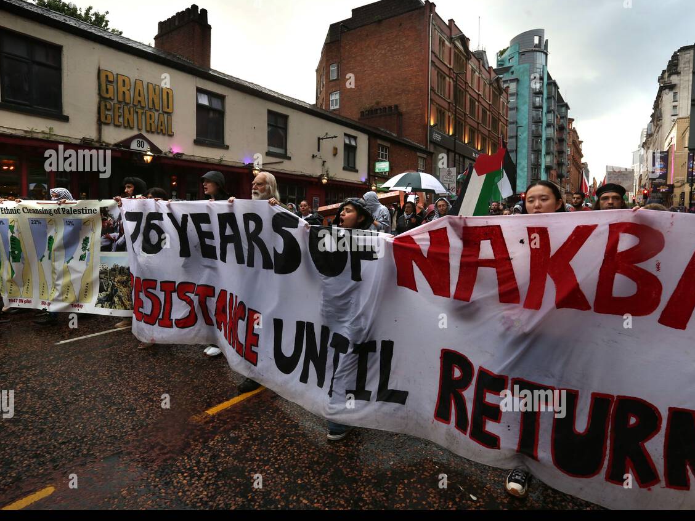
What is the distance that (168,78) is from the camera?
50.5 feet

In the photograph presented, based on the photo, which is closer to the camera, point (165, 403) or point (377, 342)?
point (377, 342)

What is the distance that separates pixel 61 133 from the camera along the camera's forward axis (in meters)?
12.6

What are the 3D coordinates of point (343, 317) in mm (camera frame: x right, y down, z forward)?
(-30, 448, 3258)

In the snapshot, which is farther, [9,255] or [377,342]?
[9,255]

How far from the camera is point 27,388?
4.02 m

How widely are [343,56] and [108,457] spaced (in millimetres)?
37517

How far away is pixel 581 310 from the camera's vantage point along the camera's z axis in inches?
97.1

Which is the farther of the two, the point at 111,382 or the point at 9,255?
the point at 9,255

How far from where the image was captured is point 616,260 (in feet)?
7.93

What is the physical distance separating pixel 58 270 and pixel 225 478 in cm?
540

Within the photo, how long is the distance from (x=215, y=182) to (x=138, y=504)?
3.84m

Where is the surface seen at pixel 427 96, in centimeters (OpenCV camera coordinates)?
(604, -1233, 3173)

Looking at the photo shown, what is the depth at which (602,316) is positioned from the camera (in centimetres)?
241

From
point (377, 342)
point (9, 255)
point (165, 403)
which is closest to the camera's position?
point (377, 342)

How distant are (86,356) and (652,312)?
554cm

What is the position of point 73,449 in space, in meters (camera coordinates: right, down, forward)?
(-1.97, 1.36, 2.98)

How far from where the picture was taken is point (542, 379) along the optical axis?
253 centimetres

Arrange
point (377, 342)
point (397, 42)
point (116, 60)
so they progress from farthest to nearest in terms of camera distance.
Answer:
point (397, 42), point (116, 60), point (377, 342)

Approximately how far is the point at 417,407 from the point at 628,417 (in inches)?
49.6

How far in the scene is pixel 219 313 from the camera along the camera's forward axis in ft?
14.4

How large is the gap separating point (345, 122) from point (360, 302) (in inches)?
876

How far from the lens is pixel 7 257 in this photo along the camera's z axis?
684 cm
